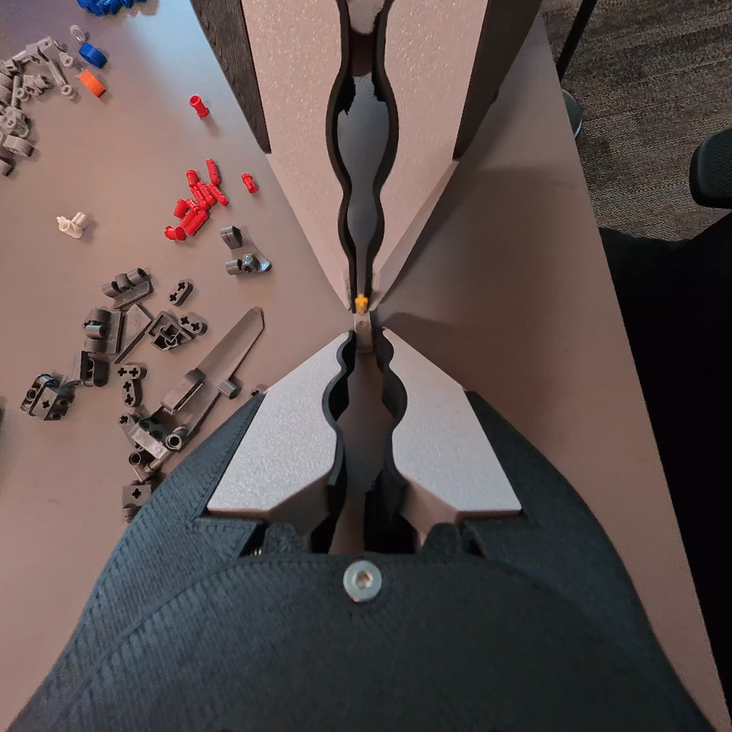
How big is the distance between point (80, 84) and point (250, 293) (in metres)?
0.204

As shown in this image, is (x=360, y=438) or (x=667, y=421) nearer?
(x=360, y=438)

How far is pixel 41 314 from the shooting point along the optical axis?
187mm

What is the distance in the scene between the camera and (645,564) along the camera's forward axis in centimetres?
12.4

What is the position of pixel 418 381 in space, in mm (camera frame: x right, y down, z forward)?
(17, 5, 99)

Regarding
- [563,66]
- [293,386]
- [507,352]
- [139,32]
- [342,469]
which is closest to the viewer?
[342,469]

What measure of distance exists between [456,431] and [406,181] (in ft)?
0.264

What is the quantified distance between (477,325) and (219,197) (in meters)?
0.157

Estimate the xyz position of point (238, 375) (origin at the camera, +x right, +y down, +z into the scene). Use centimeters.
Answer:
(-6.7, 0.5, 16.3)

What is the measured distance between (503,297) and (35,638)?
29.2 centimetres

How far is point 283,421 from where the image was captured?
8.4cm

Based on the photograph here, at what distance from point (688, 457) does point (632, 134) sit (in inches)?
46.17

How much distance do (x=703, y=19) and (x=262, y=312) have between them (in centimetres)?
161.3

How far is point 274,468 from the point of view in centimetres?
7.1

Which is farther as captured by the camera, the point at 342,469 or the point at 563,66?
the point at 563,66

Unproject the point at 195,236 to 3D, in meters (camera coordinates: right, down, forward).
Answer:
(-0.098, -0.075, 0.178)

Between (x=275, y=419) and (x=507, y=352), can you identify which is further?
(x=507, y=352)

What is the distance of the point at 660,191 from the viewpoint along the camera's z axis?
2.813 ft

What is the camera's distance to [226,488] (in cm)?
6.7

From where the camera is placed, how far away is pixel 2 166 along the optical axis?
0.201m

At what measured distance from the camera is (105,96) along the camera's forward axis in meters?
0.203

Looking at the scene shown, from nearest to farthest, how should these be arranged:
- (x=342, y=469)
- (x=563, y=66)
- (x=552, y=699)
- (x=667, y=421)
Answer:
(x=552, y=699) → (x=342, y=469) → (x=667, y=421) → (x=563, y=66)

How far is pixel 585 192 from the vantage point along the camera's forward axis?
147 mm
